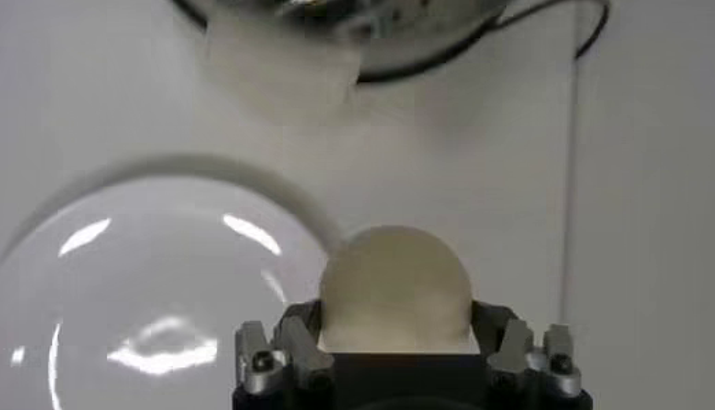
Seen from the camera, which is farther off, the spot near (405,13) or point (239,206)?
point (239,206)
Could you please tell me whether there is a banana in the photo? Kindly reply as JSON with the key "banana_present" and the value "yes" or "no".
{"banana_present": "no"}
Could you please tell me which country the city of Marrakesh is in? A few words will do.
It is in Morocco.
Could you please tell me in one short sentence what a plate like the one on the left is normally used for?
It is normally used for serving and holding food.
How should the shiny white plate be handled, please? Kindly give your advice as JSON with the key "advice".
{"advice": "Hold it securely by the rim, keep it level, and set it down gently so it does not chip or break."}
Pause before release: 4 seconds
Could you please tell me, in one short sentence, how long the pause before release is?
The pause before release is 4 seconds.
